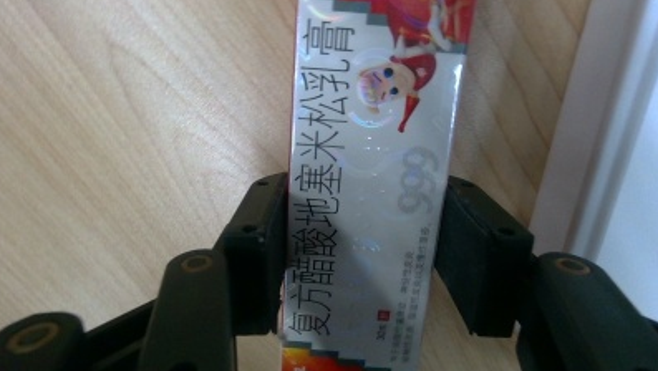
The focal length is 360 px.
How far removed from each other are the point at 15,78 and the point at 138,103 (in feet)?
0.12

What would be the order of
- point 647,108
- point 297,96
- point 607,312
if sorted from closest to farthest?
point 607,312 → point 297,96 → point 647,108

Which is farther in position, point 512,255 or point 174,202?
point 174,202

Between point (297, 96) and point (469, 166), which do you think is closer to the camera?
point (297, 96)

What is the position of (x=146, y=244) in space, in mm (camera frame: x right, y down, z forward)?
(-61, 20, 119)

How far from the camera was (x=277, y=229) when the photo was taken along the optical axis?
0.08 meters

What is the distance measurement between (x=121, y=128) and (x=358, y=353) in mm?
96

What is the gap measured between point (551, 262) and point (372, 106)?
0.05m

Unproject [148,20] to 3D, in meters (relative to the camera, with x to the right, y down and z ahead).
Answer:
(-0.052, -0.048, 0.103)

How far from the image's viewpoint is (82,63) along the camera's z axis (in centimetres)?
10.5

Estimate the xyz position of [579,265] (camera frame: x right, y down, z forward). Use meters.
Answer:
(0.048, 0.015, 0.069)

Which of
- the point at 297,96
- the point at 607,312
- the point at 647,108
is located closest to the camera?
the point at 607,312

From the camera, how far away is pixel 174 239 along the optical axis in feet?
0.39

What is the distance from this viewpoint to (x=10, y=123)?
109 millimetres

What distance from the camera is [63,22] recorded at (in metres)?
0.10

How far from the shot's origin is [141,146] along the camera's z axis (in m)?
0.11

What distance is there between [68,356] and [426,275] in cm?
7.3

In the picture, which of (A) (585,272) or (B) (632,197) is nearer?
(A) (585,272)

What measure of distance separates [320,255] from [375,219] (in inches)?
0.65

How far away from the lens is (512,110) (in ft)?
0.36

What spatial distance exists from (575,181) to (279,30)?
10.3 centimetres

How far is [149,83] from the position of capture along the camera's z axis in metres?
0.11

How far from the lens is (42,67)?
0.10 meters
